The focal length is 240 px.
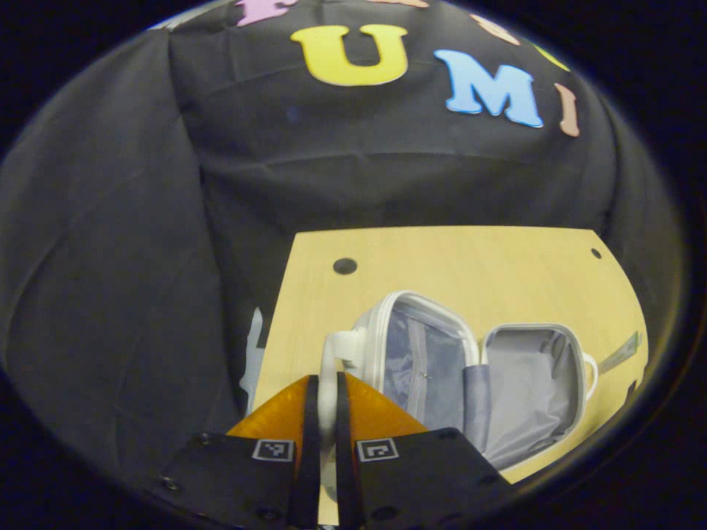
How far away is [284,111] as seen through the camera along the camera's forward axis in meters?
0.60

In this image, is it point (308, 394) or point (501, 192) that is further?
point (501, 192)

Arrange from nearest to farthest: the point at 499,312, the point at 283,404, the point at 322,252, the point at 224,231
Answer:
1. the point at 283,404
2. the point at 499,312
3. the point at 322,252
4. the point at 224,231

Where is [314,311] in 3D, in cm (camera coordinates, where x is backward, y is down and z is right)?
(-50.6, 11.7, -8.4)

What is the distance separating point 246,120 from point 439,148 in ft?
2.19

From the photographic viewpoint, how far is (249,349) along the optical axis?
3.535ft

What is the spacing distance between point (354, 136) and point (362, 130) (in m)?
0.04

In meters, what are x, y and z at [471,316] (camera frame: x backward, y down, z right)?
(-0.454, 0.121, 0.258)

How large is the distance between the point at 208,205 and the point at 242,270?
1.447 feet

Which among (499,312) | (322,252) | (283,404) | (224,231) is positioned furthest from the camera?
(224,231)

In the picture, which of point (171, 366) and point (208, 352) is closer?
point (171, 366)

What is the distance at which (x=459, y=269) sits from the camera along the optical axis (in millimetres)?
559

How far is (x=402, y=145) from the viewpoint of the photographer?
66.8cm

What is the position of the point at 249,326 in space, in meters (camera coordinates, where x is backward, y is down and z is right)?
(-1.173, 0.387, -0.571)

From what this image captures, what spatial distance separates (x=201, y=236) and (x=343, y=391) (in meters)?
1.00

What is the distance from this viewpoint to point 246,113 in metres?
0.60

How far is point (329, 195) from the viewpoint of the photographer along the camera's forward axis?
838 millimetres

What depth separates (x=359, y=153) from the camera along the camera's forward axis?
2.316 ft

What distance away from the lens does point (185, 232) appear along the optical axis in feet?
2.45

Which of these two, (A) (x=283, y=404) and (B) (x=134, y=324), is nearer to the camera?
(A) (x=283, y=404)

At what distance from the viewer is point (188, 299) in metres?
0.73

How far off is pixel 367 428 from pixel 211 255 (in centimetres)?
106.9

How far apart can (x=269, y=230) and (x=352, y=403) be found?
1.00 m
